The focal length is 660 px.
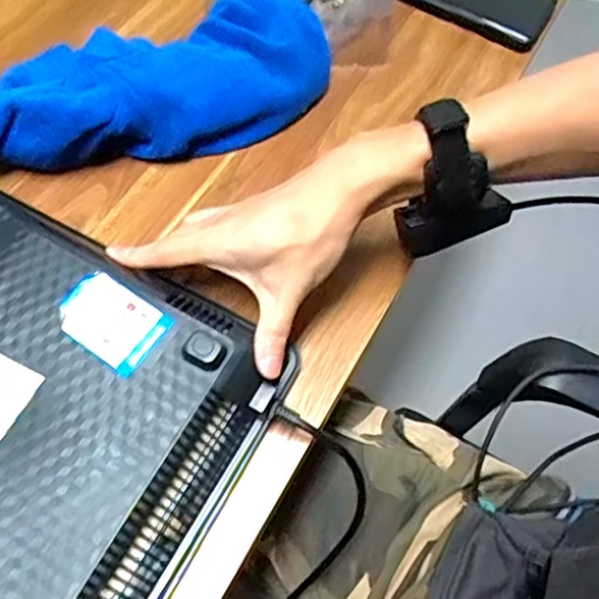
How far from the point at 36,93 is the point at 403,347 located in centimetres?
58.7

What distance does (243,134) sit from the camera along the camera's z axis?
1.758ft

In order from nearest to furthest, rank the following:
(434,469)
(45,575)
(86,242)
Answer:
(45,575)
(86,242)
(434,469)

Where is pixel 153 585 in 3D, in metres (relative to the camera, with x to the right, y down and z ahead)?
(-0.089, 0.174, 0.408)

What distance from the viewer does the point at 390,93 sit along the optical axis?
0.589 m

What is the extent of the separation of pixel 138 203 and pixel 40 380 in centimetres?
18.2

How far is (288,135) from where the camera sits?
56.8 centimetres

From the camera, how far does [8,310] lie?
1.351 feet

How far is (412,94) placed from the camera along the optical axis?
592 mm

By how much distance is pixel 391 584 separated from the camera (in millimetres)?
560

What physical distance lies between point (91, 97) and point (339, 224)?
0.762 ft

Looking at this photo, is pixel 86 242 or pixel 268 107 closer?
pixel 86 242

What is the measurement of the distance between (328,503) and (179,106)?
0.343 metres

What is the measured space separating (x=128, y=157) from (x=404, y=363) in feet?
1.696

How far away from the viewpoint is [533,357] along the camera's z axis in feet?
1.930

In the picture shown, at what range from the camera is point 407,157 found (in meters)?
0.378

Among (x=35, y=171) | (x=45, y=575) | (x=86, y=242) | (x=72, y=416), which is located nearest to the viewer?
(x=45, y=575)

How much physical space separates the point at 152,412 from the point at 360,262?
19.1cm

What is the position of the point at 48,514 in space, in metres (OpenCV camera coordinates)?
(-0.135, 0.116, 0.358)

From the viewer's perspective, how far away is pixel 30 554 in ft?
1.145

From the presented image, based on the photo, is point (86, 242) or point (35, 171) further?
point (35, 171)

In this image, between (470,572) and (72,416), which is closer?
(72,416)

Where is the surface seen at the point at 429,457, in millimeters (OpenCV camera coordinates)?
(115, 141, 597)
